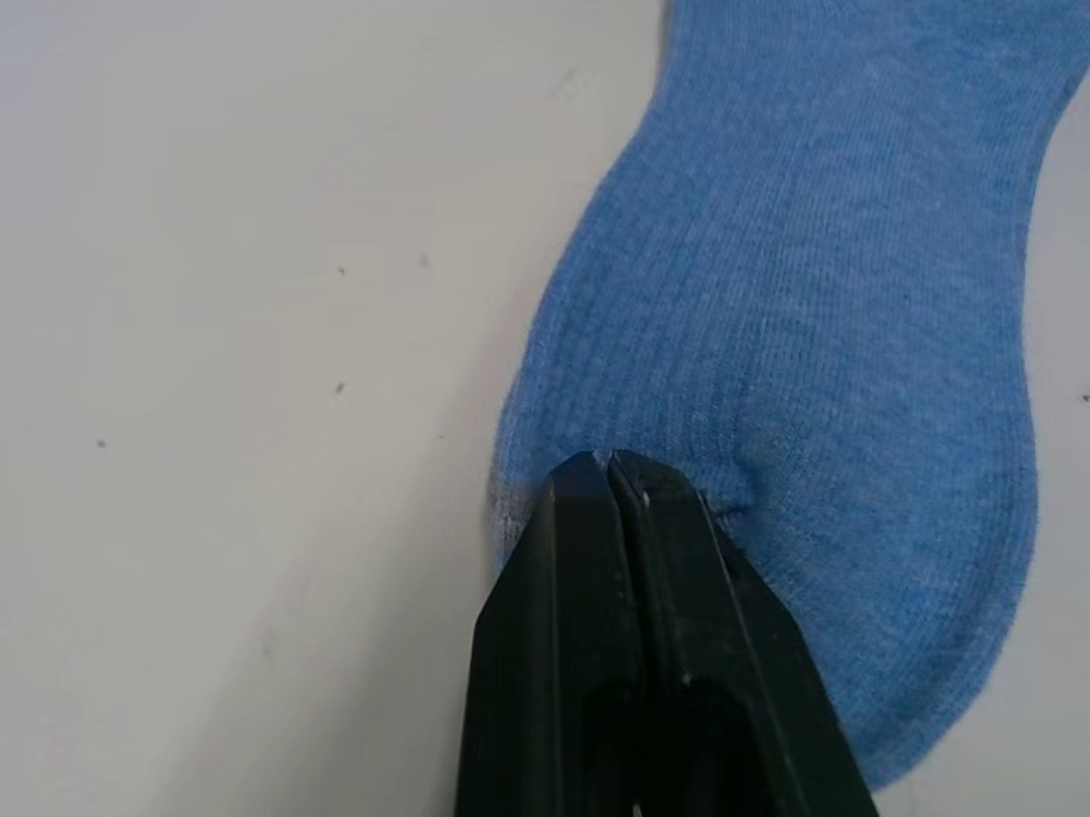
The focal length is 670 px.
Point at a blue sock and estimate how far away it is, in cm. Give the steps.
Position in the image: (780, 310)
Endpoints: (531, 340), (1026, 398)
Size in the image = sqrt((1026 - 531)^2 + (398 - 340)^2) = 498 px
Actual size: about 7.9 cm
Depth = focal length * actual size / size in the image = 670 * 7.9 / 498 = 10.6 cm
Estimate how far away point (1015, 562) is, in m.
0.091
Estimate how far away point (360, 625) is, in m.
0.103
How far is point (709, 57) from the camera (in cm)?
14.0
